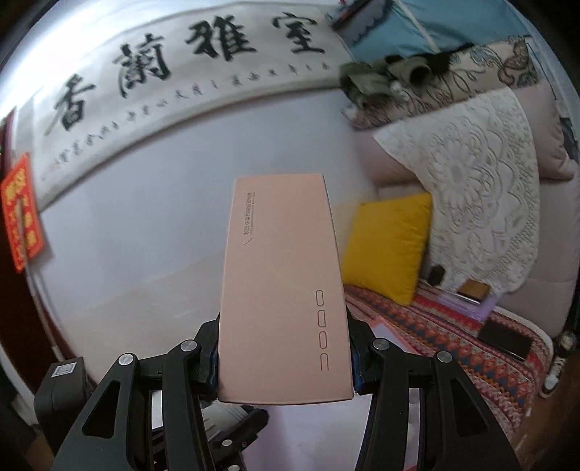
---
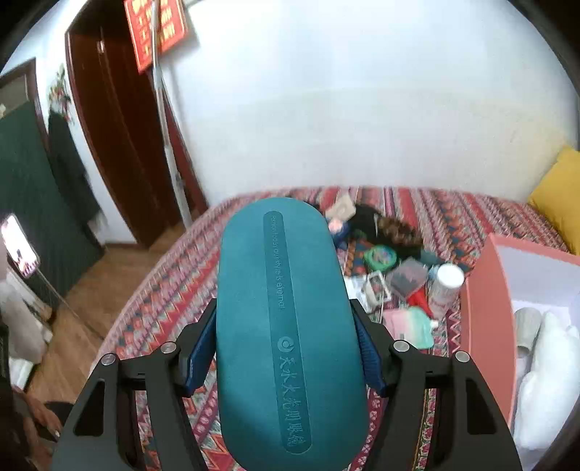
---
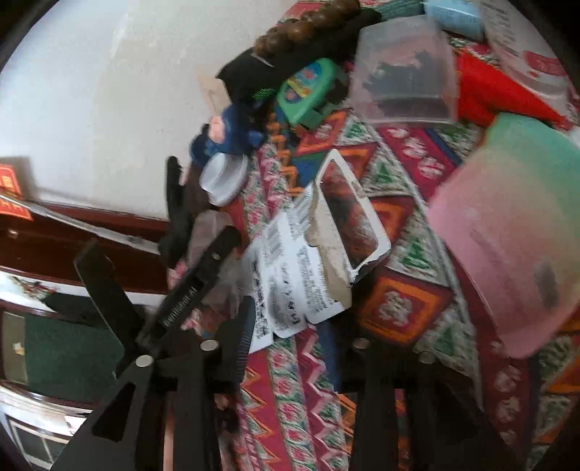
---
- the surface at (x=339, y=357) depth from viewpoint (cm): 7.5
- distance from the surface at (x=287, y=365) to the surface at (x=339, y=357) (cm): 7.7
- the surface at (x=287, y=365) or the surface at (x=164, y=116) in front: surface at (x=287, y=365)
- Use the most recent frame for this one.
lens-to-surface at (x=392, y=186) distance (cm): 10.4
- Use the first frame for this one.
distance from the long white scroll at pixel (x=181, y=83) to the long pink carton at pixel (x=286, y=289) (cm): 112.4
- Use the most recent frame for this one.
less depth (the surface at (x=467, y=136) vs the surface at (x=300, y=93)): surface at (x=467, y=136)
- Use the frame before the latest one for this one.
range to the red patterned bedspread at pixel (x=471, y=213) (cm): 47.4
